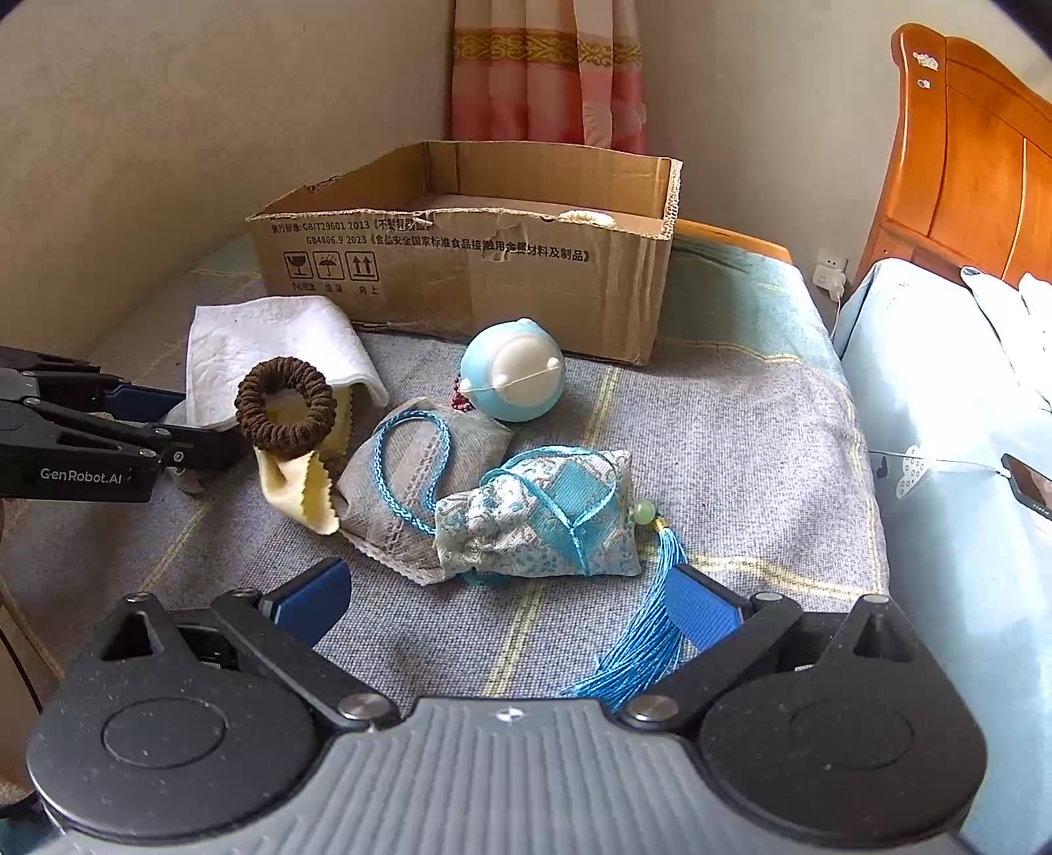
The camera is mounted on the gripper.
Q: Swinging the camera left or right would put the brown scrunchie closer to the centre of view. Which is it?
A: Left
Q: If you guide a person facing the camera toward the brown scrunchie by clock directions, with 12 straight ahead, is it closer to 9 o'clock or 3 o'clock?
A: 3 o'clock
